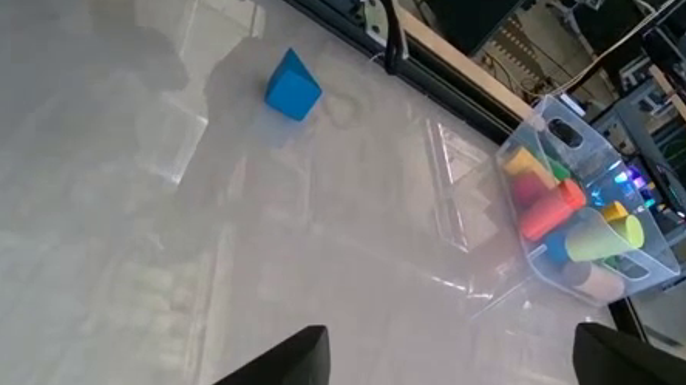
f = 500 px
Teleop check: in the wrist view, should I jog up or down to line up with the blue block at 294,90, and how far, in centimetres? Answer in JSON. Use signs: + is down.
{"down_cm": -4.8}

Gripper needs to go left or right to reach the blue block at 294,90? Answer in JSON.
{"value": "left"}

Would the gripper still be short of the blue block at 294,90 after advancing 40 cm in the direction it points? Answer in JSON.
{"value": false}

